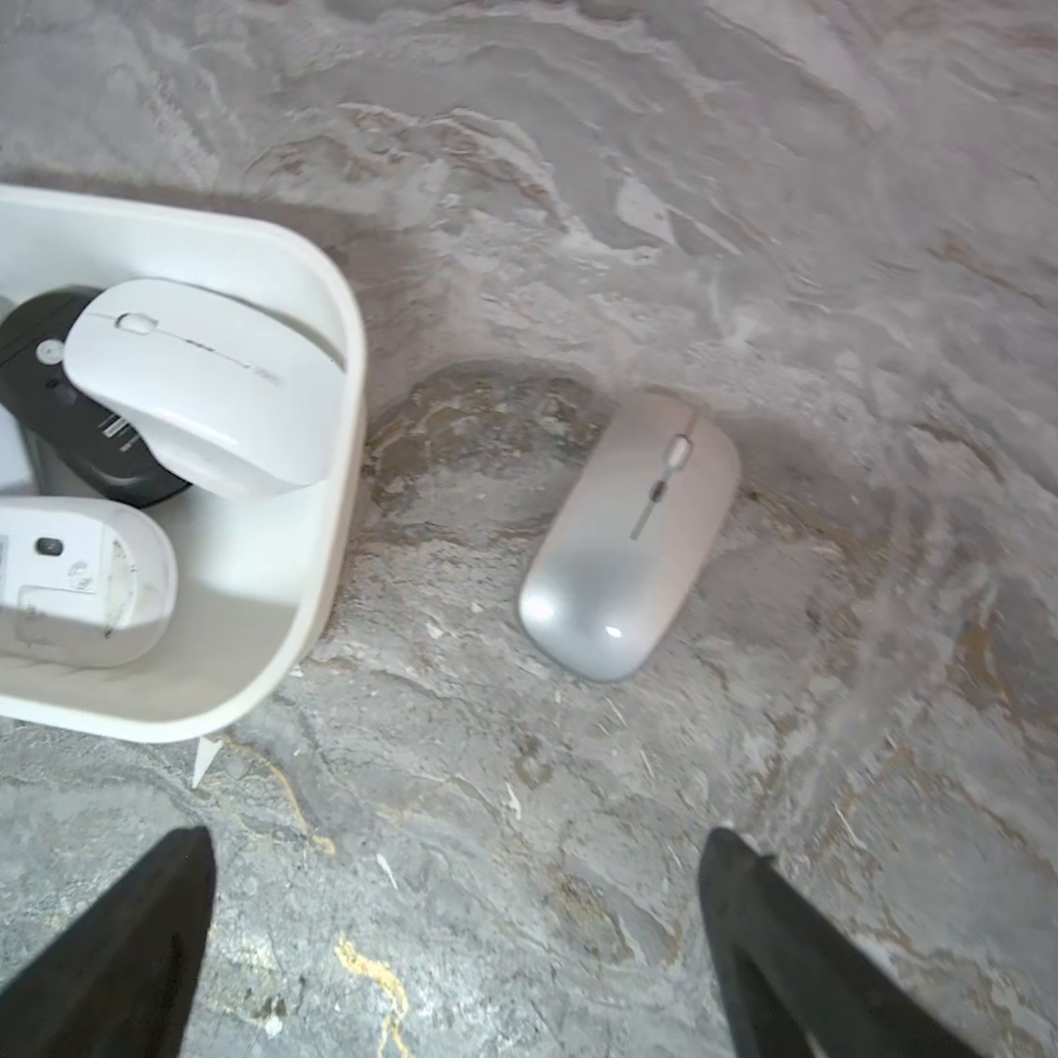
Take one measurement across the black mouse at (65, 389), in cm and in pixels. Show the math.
Physical span ≈ 8.9 cm
Opposite edges: (25, 301), (118, 501)
Span in the image = sqrt((118 - 25)^2 + (501 - 301)^2) = 221 px
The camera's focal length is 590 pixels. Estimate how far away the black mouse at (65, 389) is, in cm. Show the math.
Distance = focal length * physical span / span in the image = 590 * 8.9 / 221 = 23.8 cm
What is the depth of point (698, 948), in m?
0.221
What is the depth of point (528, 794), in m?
0.234
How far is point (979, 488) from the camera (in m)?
0.246
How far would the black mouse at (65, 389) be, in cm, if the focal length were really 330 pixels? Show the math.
Distance = focal length * physical span / span in the image = 330 * 8.9 / 221 = 13.3 cm
